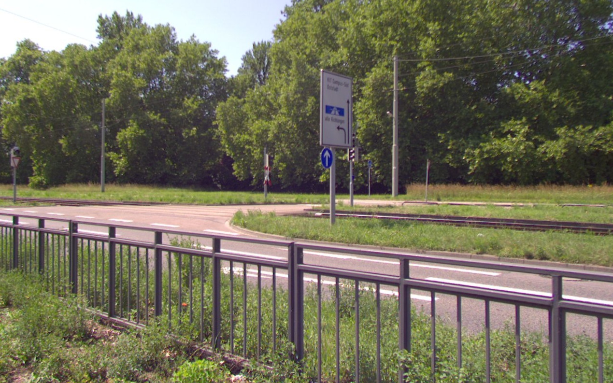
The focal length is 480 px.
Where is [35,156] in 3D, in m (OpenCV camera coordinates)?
(-38.69, -4.80, 65.36)

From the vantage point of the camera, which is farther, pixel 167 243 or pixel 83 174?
pixel 83 174

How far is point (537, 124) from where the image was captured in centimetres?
4077

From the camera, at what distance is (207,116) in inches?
2488

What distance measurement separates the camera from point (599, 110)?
133 feet

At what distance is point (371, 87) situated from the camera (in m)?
42.6

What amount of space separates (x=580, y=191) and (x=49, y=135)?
2453 inches

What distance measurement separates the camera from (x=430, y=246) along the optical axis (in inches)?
441

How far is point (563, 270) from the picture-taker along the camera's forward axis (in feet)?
30.6

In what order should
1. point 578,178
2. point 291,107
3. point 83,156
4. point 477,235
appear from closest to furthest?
point 477,235
point 578,178
point 291,107
point 83,156

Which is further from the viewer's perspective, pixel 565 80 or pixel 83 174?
pixel 83 174

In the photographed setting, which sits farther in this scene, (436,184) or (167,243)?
(436,184)

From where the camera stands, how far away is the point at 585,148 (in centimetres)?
3840

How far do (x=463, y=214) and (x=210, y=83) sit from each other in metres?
57.2

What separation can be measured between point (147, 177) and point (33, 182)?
20.9 meters

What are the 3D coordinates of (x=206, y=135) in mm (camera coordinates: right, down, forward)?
(-12924, -6992, 61237)

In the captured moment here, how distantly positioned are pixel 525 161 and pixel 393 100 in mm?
11097

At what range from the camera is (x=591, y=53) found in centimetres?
4380

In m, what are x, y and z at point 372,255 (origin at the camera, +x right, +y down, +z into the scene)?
(1.43, 1.38, 10.99)

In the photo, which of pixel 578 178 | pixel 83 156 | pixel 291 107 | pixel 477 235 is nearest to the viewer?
pixel 477 235

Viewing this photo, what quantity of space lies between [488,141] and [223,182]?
38332mm

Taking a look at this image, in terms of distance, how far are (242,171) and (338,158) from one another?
51.0 feet

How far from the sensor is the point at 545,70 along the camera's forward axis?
42833 millimetres
